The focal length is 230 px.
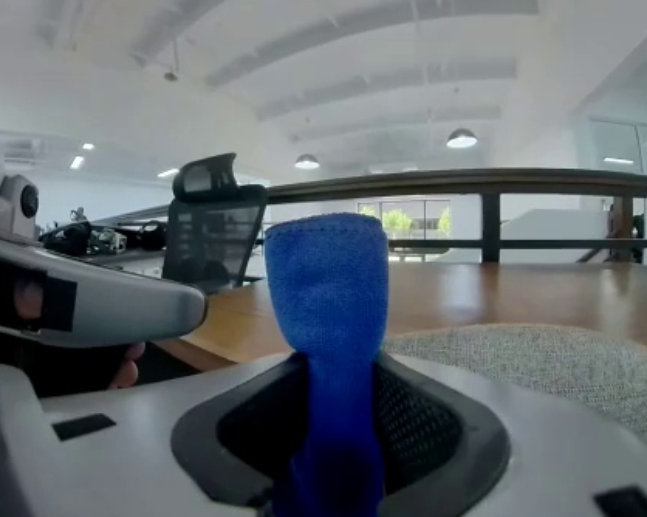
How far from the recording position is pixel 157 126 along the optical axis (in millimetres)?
3298

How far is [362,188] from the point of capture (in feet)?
2.46

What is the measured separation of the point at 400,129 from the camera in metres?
4.76

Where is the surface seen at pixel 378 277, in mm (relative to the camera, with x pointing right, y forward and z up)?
(23, 97, -8)

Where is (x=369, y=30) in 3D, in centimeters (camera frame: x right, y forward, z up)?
(57.1, 229.1, 307.5)

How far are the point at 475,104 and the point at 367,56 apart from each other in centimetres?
238.9

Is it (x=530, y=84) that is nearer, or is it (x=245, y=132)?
(x=530, y=84)

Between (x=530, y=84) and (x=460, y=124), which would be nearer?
(x=530, y=84)

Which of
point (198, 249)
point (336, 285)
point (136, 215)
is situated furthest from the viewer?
point (136, 215)

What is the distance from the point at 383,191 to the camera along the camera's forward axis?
2.390ft

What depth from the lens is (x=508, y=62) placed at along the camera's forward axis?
2367 mm

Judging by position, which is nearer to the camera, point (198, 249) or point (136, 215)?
point (198, 249)

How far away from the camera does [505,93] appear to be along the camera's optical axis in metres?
2.98

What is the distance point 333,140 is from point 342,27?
320.5 centimetres

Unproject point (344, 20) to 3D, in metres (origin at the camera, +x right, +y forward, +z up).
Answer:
(0.227, 2.253, 3.195)

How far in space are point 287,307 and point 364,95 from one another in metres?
4.83

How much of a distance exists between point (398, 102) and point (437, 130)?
133.2 cm

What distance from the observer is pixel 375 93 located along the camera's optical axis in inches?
146.49

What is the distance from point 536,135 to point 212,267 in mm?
4531

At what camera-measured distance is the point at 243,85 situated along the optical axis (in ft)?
11.86

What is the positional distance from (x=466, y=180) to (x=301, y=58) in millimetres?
3867

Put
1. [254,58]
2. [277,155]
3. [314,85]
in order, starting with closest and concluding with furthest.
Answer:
[254,58] → [314,85] → [277,155]

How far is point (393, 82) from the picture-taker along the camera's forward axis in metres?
3.42
